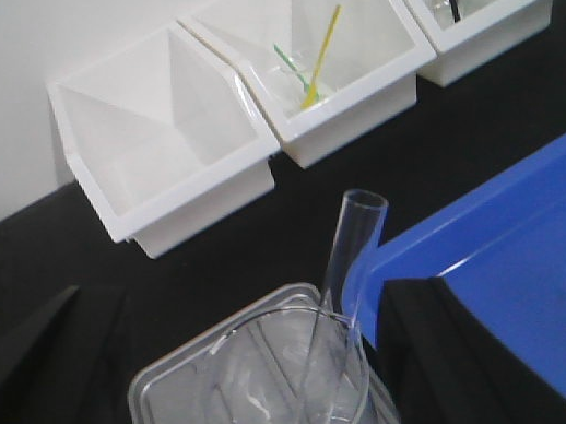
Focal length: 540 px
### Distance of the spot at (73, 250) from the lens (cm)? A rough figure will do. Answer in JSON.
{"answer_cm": 51}

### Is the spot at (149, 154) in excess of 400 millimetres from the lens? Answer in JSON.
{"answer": true}

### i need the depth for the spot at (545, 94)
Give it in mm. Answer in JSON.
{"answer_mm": 463}

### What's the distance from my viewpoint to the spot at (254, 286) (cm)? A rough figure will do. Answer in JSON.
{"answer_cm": 41}

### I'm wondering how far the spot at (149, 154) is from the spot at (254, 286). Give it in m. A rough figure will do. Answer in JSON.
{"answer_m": 0.25}

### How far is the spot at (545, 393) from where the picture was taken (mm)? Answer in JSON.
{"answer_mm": 80}

